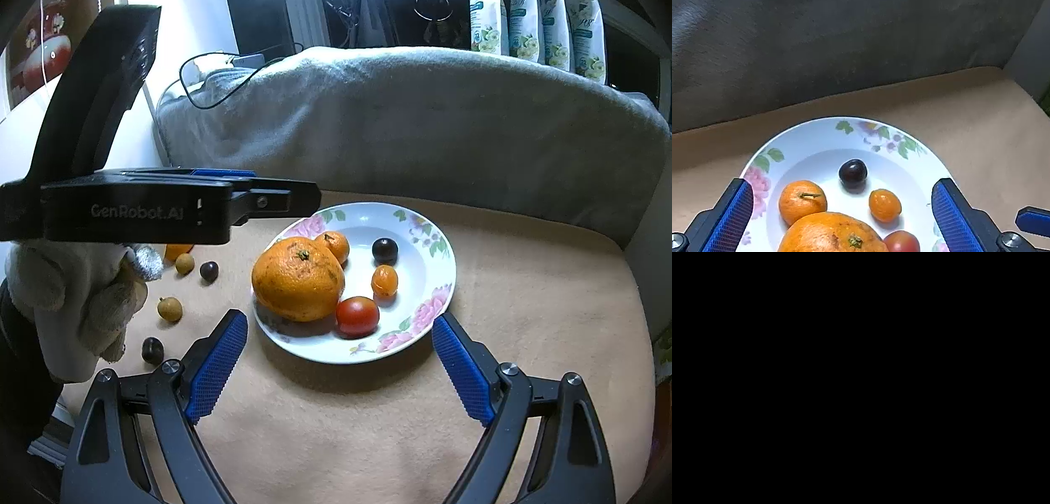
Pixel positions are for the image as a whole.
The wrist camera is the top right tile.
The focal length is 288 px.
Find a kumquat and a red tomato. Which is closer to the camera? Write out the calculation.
Kumquat: at (884, 206), depth ~ 21.3 cm
Red tomato: at (902, 251), depth ~ 18.0 cm
Depths: 18.0 < 21.3
Closer: red tomato
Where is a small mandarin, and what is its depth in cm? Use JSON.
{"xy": [802, 201], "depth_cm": 19.5}
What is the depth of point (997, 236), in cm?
7.4
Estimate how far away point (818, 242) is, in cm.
14.6
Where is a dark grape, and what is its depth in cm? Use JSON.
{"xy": [853, 173], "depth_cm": 23.1}
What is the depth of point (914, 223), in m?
0.217
